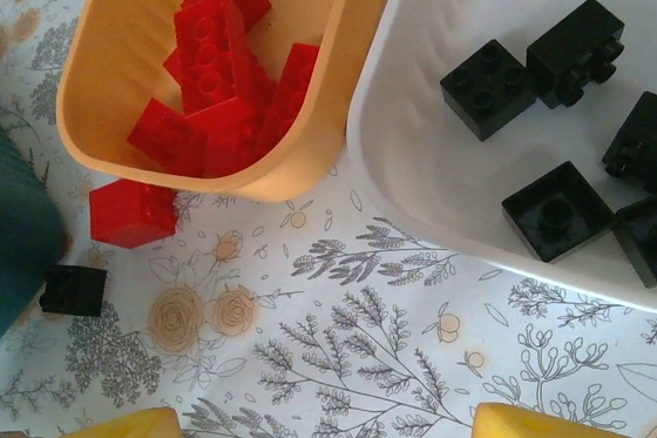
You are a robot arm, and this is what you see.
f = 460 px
To approach the small red plastic brick seen at <134, 214> from its side facing toward the gripper, should you come in from the right or left, in the camera's view? Answer: right
If only the left half of the picture were kept, would the part of the orange container seen at <123, 42> be cropped out? Answer: no
